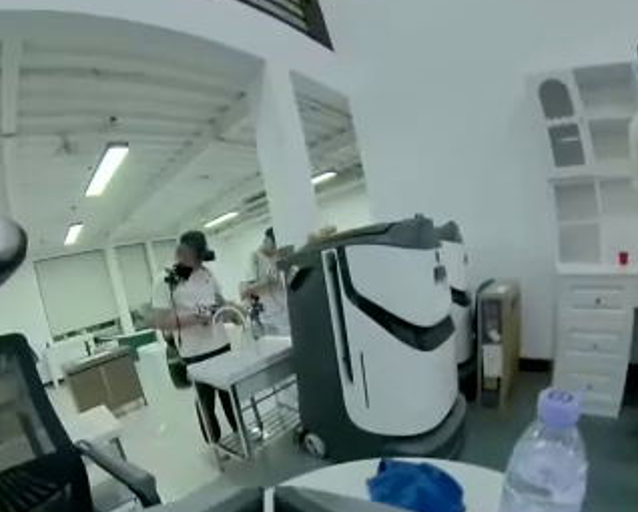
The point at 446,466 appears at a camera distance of 13.8 in.
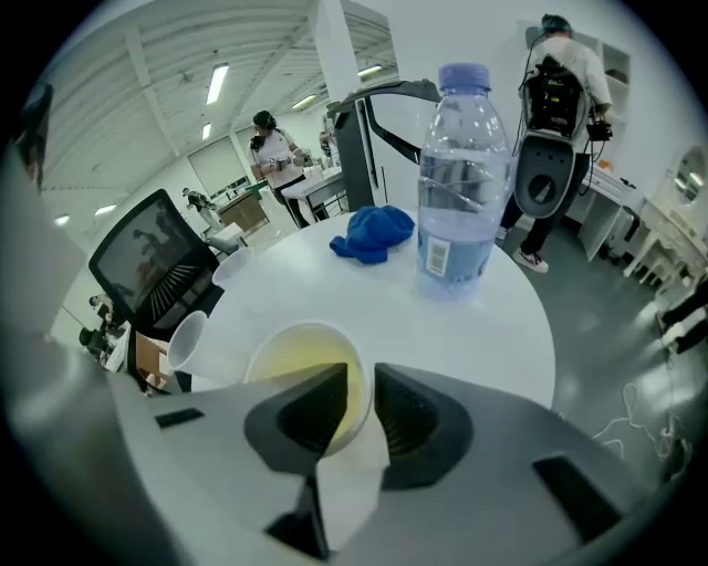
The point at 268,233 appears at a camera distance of 103.2 in.
